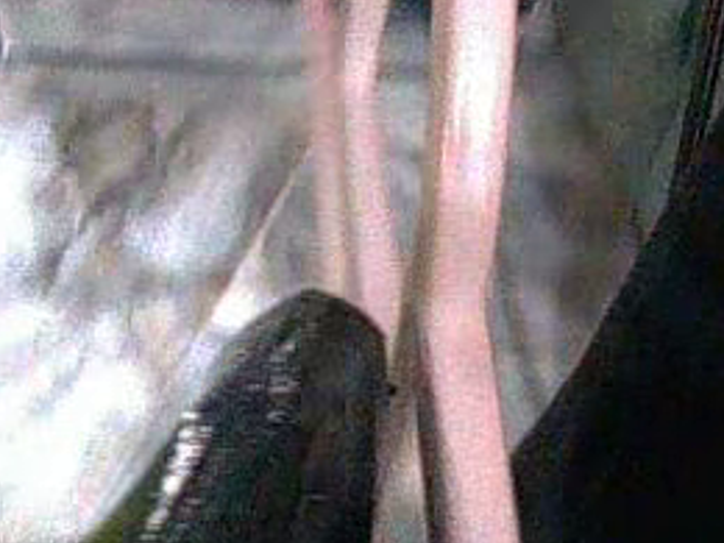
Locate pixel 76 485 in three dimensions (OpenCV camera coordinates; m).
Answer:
(-0.214, 0.164, 0.894)

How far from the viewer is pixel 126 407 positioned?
0.943m

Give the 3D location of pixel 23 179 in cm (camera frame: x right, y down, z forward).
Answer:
(-31.4, -8.6, 111.7)

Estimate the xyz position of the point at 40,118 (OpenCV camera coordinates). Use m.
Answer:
(-0.314, -0.152, 1.176)

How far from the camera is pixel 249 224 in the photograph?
42.78 inches

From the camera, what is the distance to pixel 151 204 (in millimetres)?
1101

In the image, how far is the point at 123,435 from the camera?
925mm

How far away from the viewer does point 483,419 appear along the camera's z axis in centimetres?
10.2

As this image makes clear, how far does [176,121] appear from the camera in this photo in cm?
118.4

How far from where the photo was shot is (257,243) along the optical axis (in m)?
1.070

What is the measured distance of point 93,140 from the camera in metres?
1.159

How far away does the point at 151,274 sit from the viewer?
1.041m
